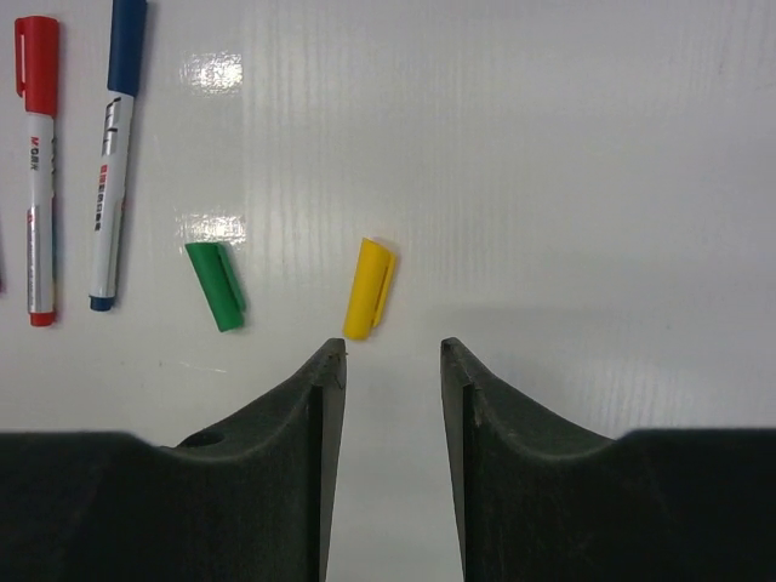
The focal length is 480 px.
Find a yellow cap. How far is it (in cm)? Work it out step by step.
Location: (376, 266)
Edges: (360, 338), (380, 246)
Apparent span = √((380 − 360)² + (338 − 246)²) = 94 px
True span ≈ 3.9 cm
Distance = focal length × true span ÷ apparent span = 480 × 3.9 ÷ 94 = 19.9 cm
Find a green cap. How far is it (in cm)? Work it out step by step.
Location: (209, 257)
Edges: (203, 242), (237, 326)
Apparent span = √((237 − 203)² + (326 − 242)²) = 91 px
True span ≈ 3.9 cm
Distance = focal length × true span ÷ apparent span = 480 × 3.9 ÷ 91 = 20.6 cm
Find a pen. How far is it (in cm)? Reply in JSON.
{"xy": [127, 23], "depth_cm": 19.7}
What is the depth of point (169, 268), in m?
0.219
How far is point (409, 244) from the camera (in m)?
0.195
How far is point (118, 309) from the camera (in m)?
0.228
